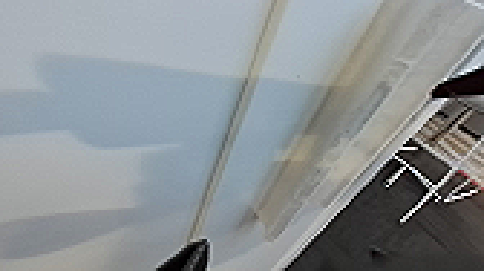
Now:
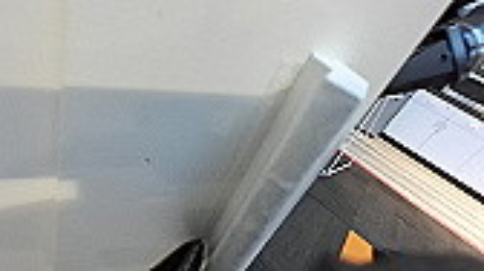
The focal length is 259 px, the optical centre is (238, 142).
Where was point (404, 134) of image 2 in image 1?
out of view
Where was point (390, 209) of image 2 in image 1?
out of view
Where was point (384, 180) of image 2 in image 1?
out of view
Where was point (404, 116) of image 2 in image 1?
out of view
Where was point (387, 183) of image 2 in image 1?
out of view
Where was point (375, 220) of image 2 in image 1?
out of view
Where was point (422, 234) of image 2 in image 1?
out of view
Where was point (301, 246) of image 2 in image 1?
out of view
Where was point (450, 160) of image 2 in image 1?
out of view
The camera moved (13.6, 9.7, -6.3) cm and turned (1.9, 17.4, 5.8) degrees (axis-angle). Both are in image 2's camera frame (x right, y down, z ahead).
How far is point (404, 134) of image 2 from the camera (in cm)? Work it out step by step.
Same point in image 1: out of view, so can't triangulate
Depth ≈ 315.9 cm
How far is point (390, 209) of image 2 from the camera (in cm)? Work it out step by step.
Same point in image 1: out of view, so can't triangulate
Depth ≈ 213.5 cm
